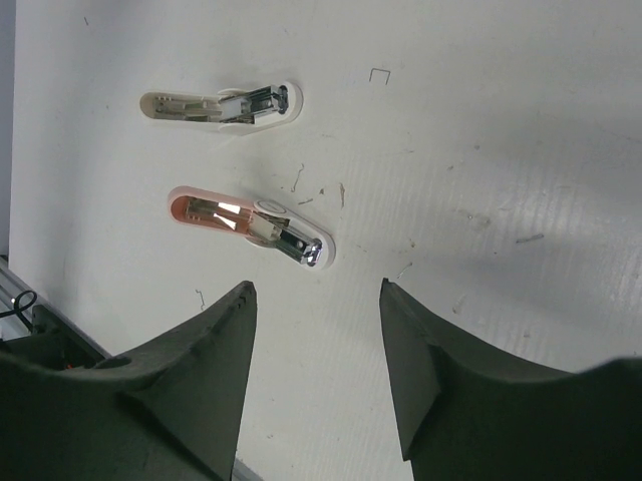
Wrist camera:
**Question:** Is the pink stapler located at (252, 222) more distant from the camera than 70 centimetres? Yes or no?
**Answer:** No.

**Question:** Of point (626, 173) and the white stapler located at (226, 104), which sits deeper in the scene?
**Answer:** The white stapler located at (226, 104).

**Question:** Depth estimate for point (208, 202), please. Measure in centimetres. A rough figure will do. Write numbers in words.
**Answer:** Twenty-five centimetres.

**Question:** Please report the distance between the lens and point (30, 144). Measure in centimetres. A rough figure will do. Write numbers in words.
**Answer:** Fifty-five centimetres.

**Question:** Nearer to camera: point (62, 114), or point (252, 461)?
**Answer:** Point (252, 461).

